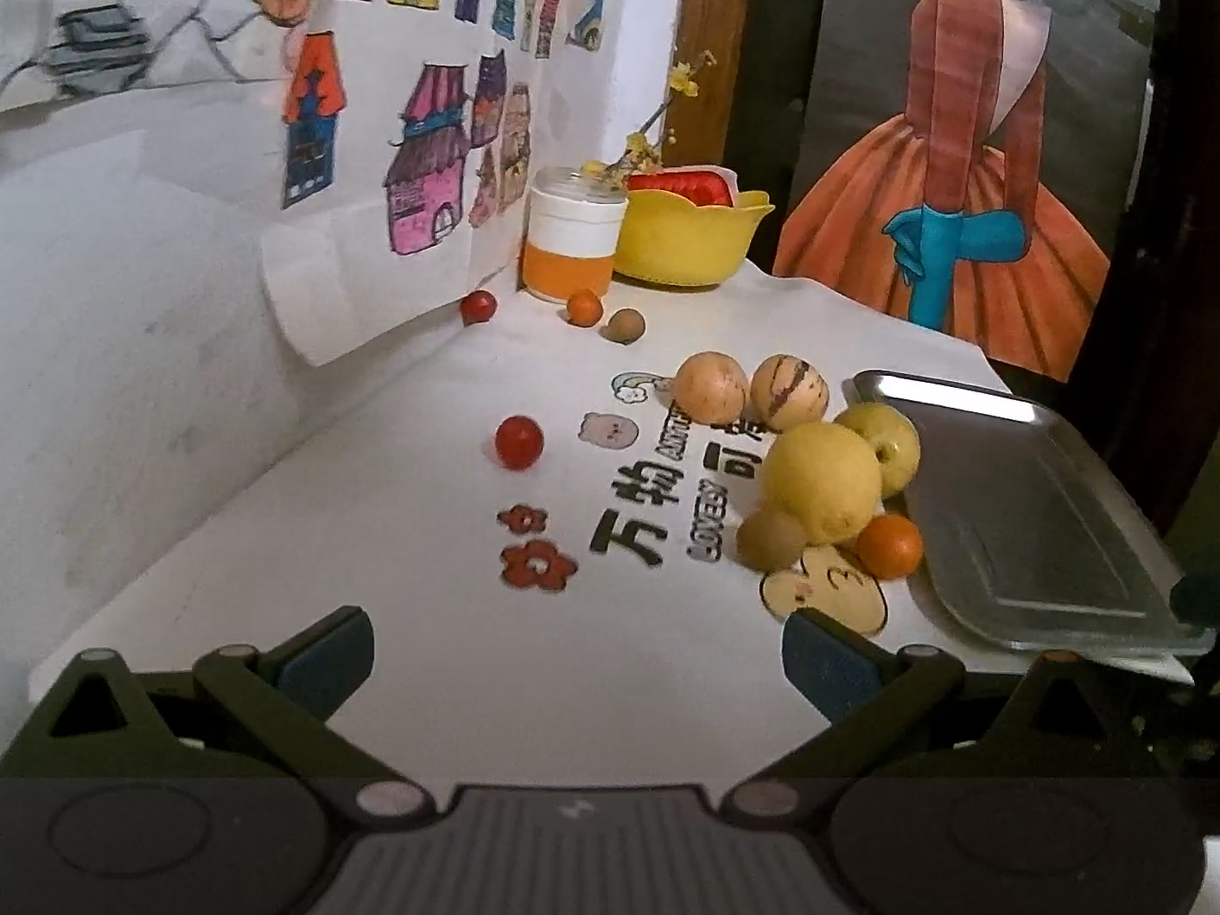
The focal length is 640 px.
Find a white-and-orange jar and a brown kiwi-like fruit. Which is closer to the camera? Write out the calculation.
White-and-orange jar: pixel (575, 248), depth ≈ 51.2 cm
Brown kiwi-like fruit: pixel (772, 537), depth ≈ 26.3 cm
Comparison: 26.3 < 51.2
Closer to the camera: brown kiwi-like fruit
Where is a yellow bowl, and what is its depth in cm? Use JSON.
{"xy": [694, 235], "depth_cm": 55.9}
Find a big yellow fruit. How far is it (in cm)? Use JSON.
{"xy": [819, 481], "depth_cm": 26.8}
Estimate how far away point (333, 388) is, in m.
0.322
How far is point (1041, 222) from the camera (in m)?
0.793
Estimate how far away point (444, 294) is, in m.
0.392
